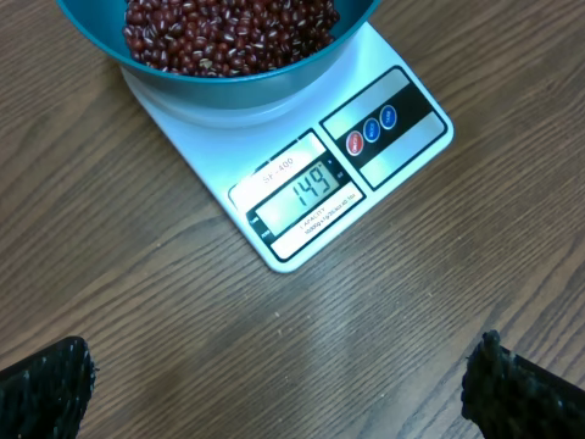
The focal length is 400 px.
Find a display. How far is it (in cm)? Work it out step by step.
Position in the image: (300, 195)
Opposite edges: (264, 222), (329, 173)
Apparent span = √((329 - 264)² + (222 - 173)²) = 81 px
Physical span ≈ 5.1 cm
Distance = focal length · physical span / apparent span = 400 · 5.1 / 81 = 25.2 cm
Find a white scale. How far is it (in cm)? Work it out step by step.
Position in the image: (300, 160)
Opposite edges: (200, 177), (379, 36)
Apparent span = √((379 - 200)² + (177 - 36)²) = 228 px
Physical span ≈ 15.0 cm
Distance = focal length · physical span / apparent span = 400 · 15.0 / 228 = 26.3 cm
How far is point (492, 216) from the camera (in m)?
0.26
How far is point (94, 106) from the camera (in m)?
0.27
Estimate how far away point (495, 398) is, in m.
0.09
